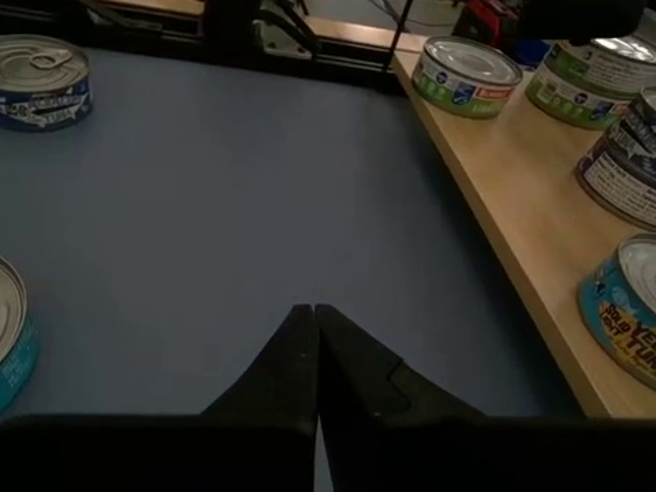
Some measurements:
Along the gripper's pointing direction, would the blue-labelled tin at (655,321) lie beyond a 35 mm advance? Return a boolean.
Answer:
true
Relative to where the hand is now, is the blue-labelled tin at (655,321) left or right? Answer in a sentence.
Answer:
The side of the gripper that the blue-labelled tin at (655,321) is on is the right.
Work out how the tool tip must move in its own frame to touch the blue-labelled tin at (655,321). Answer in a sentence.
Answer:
In the end effector's own frame, reaching the blue-labelled tin at (655,321) takes a move of 164 mm right, 45 mm down and 78 mm forward.
